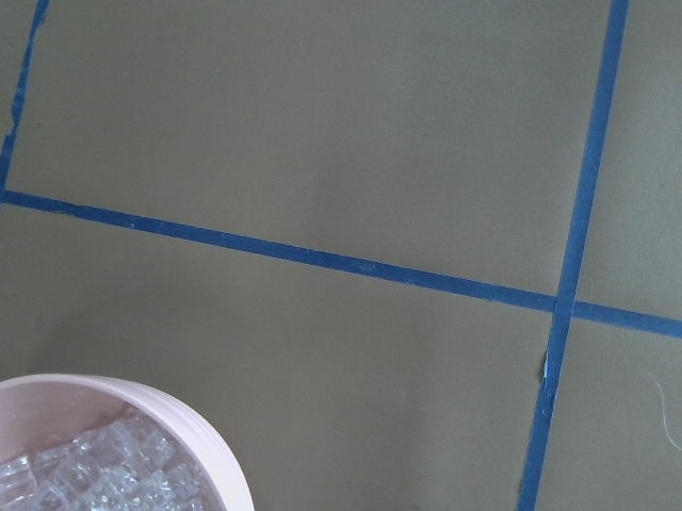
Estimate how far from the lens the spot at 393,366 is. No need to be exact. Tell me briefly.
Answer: That's 12 inches.
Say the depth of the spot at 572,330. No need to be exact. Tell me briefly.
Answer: The spot at 572,330 sits about 12 inches away.
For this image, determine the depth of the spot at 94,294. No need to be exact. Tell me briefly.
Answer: About 14 inches from the camera.
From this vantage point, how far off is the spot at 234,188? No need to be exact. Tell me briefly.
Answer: Estimated at 13 inches.
